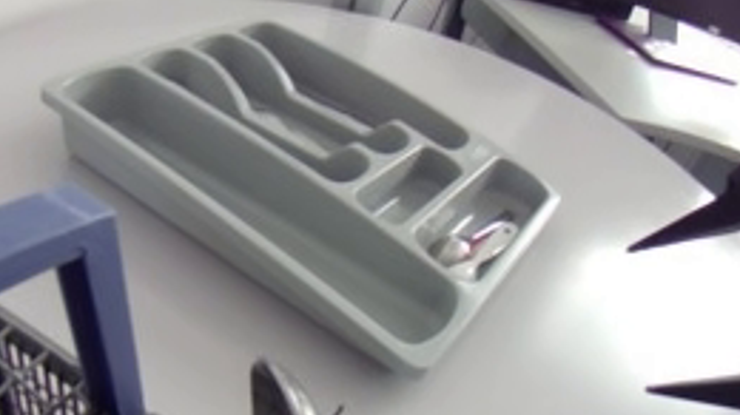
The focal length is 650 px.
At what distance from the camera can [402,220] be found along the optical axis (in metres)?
0.509

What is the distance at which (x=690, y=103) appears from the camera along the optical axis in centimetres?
107.8

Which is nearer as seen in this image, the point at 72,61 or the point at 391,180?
the point at 391,180

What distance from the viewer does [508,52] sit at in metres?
1.289

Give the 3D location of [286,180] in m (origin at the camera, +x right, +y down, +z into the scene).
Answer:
(-0.060, -0.020, 0.464)

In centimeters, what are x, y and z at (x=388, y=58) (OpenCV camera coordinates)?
(2.5, -19.1, 80.7)

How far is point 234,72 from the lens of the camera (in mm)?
613

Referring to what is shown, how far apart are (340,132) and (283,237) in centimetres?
15.1

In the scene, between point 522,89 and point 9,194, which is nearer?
point 9,194

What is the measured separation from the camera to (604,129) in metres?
0.822

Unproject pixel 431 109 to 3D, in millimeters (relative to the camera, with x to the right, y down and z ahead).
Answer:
(58, -92, 599)

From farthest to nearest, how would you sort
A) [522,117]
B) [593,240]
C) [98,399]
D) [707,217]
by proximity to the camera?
1. [522,117]
2. [593,240]
3. [707,217]
4. [98,399]

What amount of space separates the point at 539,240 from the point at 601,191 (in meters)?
0.158

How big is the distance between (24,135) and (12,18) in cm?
27.7

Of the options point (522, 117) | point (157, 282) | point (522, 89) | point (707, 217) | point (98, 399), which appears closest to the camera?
point (98, 399)

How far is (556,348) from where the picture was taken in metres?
0.451

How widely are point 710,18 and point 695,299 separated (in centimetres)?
91.6

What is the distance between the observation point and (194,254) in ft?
1.413

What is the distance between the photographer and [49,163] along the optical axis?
1.550 ft

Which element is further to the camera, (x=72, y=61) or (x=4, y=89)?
(x=72, y=61)

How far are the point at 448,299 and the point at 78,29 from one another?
1.764 feet

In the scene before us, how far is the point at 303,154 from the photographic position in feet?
1.750

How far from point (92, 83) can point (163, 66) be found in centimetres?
8.0
